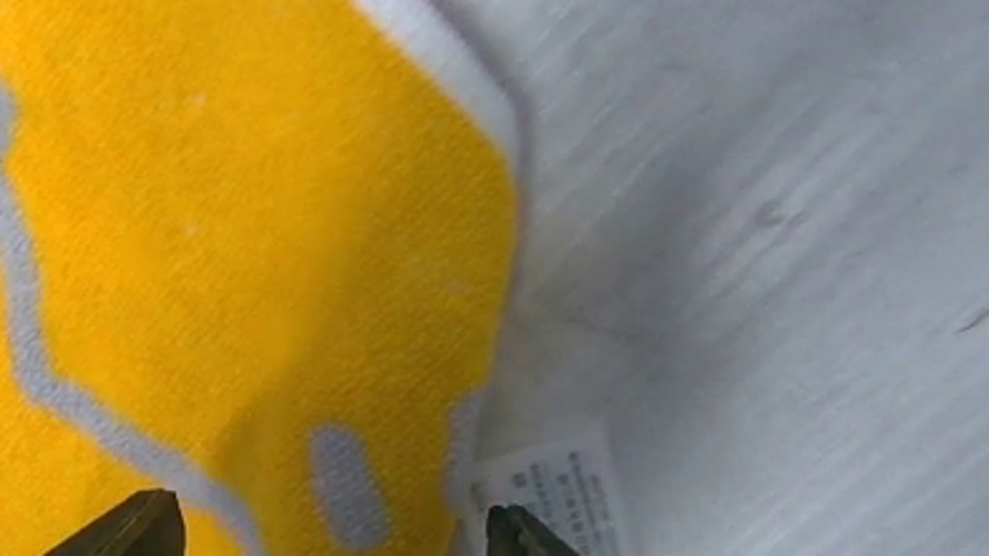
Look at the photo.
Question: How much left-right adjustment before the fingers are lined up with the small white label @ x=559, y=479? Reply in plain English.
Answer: Should be 1.5 in to the right.

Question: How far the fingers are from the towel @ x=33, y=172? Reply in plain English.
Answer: 2.9 in.

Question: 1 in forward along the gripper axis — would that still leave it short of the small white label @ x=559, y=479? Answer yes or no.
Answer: no

